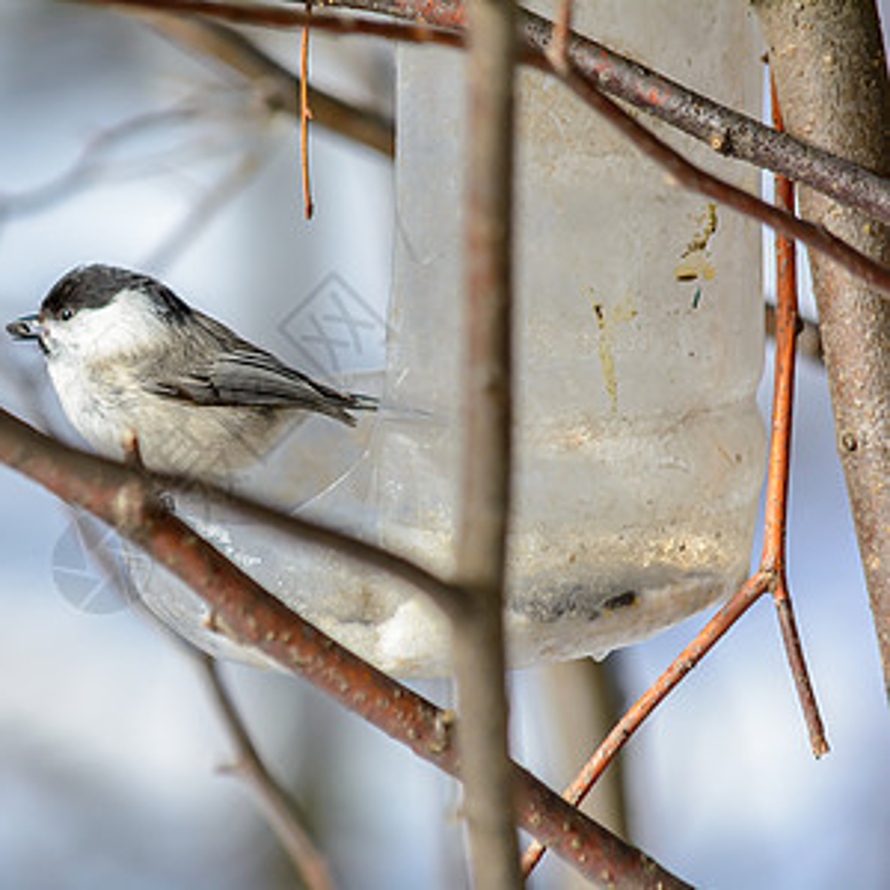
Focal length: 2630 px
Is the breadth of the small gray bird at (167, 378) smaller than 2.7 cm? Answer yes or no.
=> no
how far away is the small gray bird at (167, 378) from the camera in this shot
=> I'd estimate 0.827 m.
